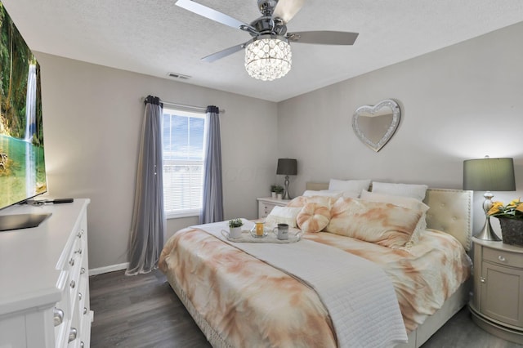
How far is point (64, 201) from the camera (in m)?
2.041
